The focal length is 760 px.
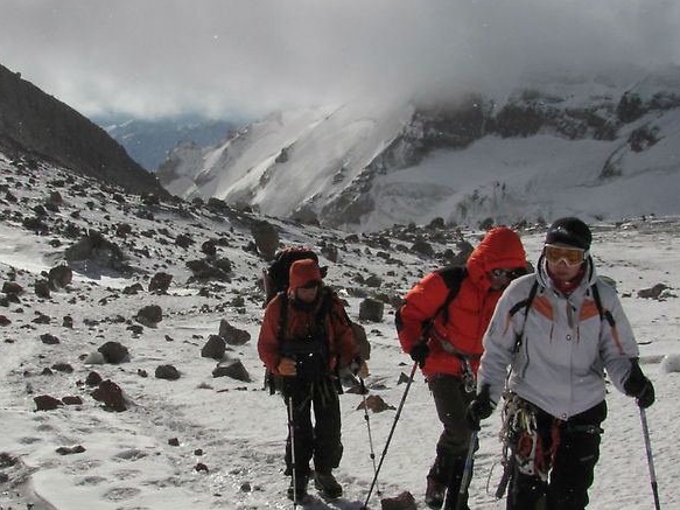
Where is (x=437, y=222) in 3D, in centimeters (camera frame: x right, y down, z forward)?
(619, -203, 4993)

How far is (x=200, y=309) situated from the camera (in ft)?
53.5

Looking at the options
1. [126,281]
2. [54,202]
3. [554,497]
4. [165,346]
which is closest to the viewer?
[554,497]

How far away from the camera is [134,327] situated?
44.1 ft

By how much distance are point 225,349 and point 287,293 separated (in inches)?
267

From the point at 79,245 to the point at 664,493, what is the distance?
1844 cm

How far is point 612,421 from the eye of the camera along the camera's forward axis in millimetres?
6710

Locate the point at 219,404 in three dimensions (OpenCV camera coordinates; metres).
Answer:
(-1.38, 1.72, 8.62)

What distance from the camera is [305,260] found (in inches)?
214

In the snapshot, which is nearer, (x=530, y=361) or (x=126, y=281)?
(x=530, y=361)

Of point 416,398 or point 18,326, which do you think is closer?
point 416,398

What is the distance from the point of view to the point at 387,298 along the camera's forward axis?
18.4m

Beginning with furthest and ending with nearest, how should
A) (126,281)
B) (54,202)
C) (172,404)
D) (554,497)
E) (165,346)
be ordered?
(54,202)
(126,281)
(165,346)
(172,404)
(554,497)

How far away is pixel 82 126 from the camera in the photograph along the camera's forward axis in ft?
199

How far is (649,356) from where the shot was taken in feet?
32.5

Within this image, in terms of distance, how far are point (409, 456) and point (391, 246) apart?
24989 mm

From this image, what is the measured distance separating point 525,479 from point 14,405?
21.0ft

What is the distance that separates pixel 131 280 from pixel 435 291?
16491mm

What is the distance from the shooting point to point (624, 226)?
40963mm

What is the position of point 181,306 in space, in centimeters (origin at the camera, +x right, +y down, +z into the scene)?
(-352, 114, 1671)

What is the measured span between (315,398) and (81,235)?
1956 centimetres

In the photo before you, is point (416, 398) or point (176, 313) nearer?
point (416, 398)

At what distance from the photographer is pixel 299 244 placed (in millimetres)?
28311
